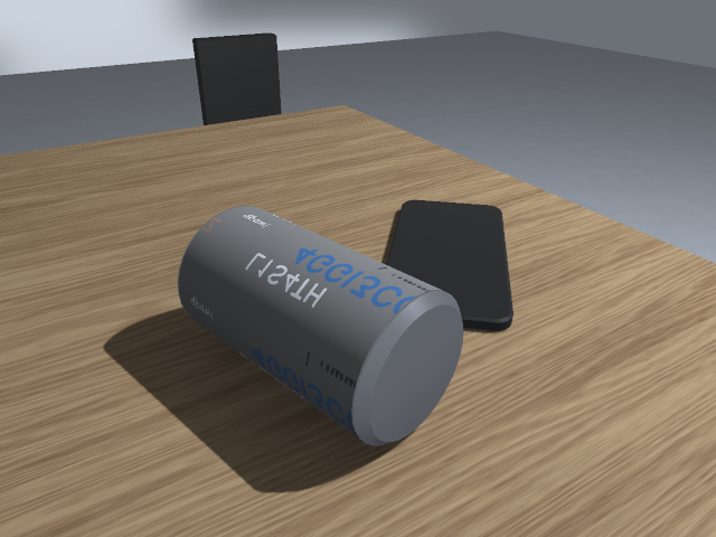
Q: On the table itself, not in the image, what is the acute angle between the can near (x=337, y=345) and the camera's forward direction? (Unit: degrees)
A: 47
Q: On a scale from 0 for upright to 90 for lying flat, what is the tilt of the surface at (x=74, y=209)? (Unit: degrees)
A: 90
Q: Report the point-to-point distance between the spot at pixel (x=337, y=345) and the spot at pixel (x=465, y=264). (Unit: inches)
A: 6.4
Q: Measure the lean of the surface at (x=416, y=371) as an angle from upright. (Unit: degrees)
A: 0
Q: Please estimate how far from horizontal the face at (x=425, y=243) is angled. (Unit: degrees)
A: 0
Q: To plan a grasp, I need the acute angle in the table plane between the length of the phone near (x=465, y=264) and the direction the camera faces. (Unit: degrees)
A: 10
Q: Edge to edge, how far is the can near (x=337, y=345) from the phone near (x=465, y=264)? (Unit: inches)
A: 1.1
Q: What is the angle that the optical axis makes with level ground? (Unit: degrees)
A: 30
